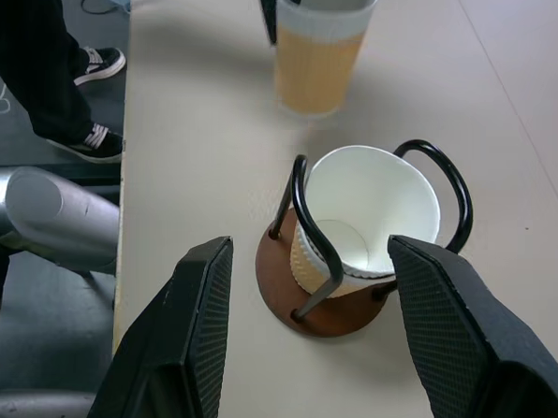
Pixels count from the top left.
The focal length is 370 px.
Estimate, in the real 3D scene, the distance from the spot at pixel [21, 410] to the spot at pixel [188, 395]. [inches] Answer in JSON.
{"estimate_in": 16.3}
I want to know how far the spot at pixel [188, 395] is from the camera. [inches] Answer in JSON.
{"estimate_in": 2.4}
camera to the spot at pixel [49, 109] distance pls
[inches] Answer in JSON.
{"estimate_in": 37.3}
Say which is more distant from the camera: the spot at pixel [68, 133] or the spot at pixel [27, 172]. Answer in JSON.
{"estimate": "spot at pixel [68, 133]"}
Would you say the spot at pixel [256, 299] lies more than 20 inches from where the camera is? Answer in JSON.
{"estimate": false}
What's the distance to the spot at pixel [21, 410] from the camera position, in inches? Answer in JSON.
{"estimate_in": 14.1}
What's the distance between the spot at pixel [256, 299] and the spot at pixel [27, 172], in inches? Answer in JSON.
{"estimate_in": 12.0}
